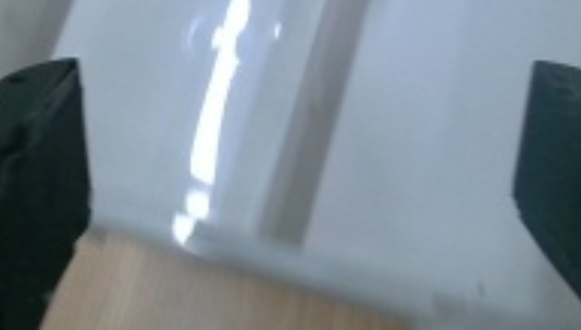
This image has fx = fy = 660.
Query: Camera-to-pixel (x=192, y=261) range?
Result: 27.1 cm
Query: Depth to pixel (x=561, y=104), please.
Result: 9.4 cm
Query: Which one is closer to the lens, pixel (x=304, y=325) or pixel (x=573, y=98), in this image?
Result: pixel (x=573, y=98)
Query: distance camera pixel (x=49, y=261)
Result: 8.7 cm
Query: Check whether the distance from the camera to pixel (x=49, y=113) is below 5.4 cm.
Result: nope
